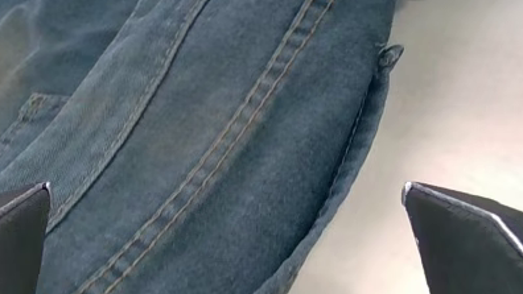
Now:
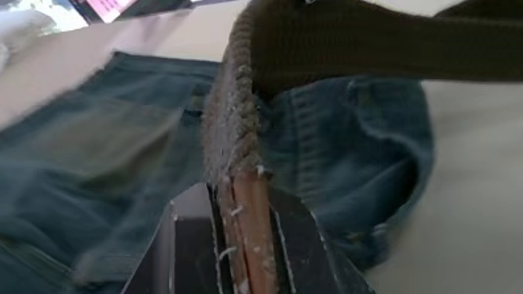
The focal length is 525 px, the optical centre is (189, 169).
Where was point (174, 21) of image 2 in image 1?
out of view
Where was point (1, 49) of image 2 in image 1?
out of view
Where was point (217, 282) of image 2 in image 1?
on the gripper
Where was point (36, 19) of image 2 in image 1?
out of view
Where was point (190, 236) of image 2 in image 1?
on the gripper
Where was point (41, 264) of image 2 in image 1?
out of view
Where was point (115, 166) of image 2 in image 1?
out of view
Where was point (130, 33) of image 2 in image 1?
out of view
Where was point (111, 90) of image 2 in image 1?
out of view
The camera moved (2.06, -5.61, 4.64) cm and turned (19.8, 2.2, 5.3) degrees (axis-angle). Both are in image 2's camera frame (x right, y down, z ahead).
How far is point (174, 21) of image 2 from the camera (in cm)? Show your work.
Same point in image 1: out of view, so can't triangulate
Depth by eye ~ 65.2 cm
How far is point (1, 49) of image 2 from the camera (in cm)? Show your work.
Same point in image 1: out of view, so can't triangulate
Depth by eye ~ 68.9 cm
